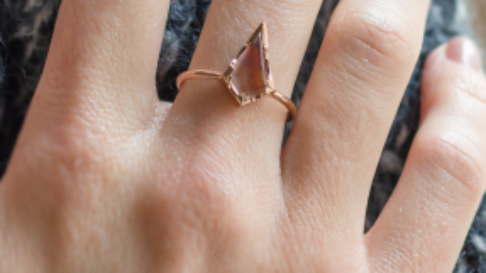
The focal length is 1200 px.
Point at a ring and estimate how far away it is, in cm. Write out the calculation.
Location: (246, 73)
Edges: (182, 73), (293, 104)
Size in the image = sqrt((293 - 182)^2 + (104 - 73)^2) = 115 px
Actual size ≈ 1.9 cm
Distance = focal length * actual size / size in the image = 1200 * 1.9 / 115 = 19.8 cm
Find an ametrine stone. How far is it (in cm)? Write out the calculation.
Location: (251, 70)
Edges: (246, 97), (259, 33)
Size in the image = sqrt((259 - 246)^2 + (97 - 33)^2) = 65 px
Actual size ≈ 1.1 cm
Distance = focal length * actual size / size in the image = 1200 * 1.1 / 65 = 20.3 cm
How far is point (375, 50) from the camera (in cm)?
20.5
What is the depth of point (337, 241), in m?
0.20
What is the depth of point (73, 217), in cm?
20.1
